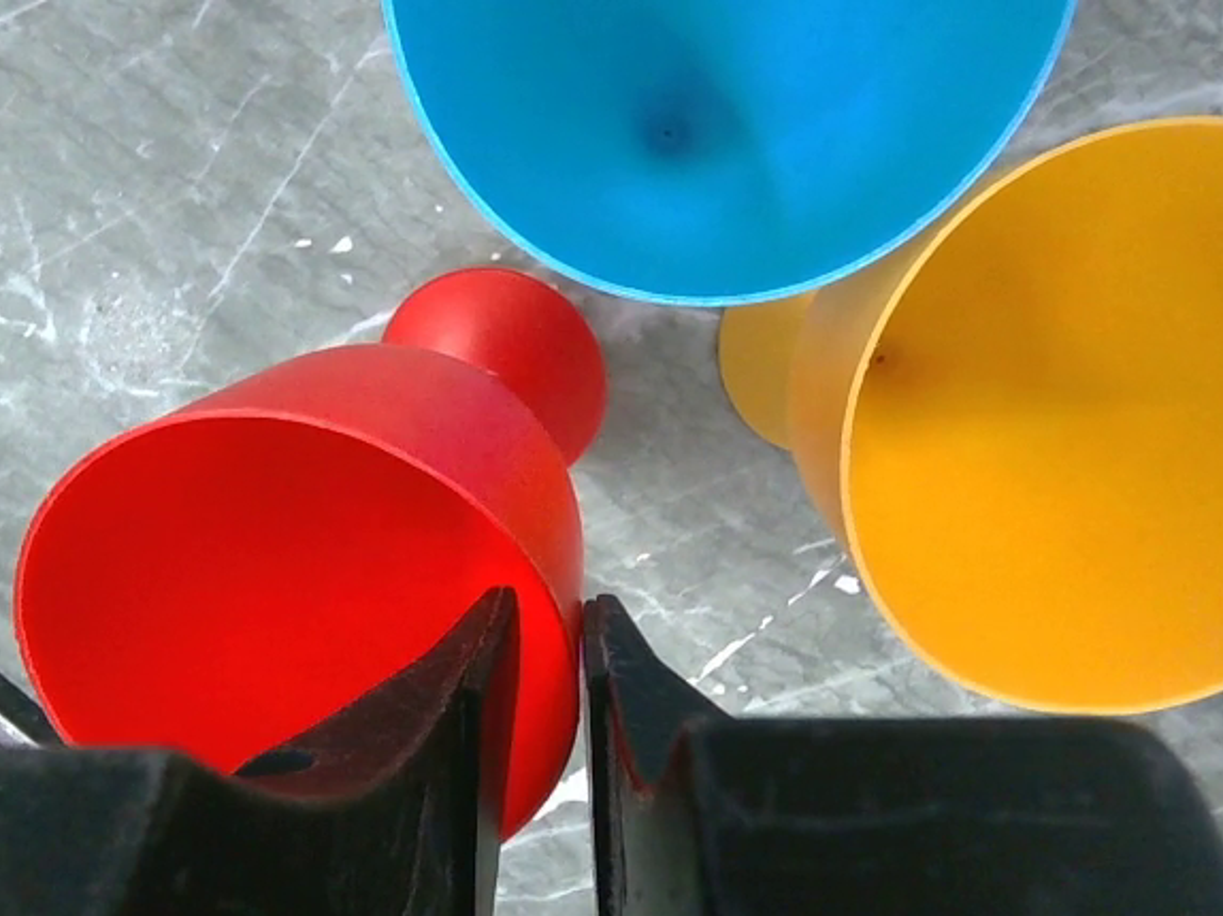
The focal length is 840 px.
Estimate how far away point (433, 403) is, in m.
0.134
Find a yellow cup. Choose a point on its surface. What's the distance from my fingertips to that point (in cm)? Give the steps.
Where the fingertips would meet: pixel (565, 600), depth ≈ 14.9 cm
Yellow cup: pixel (1015, 431), depth ≈ 19.1 cm
Ahead = object depth - fingertip depth = 19.1 - 14.9 = 4.2 cm
Right of the fingertips ≈ 10.2 cm
Down from the fingertips ≈ -3.4 cm
Distance = sqrt(ahead^2 + right^2 + down^2) = sqrt(4.2^2 + 10.2^2 + (-3.4)^2) = 11.5 cm
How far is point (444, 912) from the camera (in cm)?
7.4
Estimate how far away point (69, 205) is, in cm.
26.7
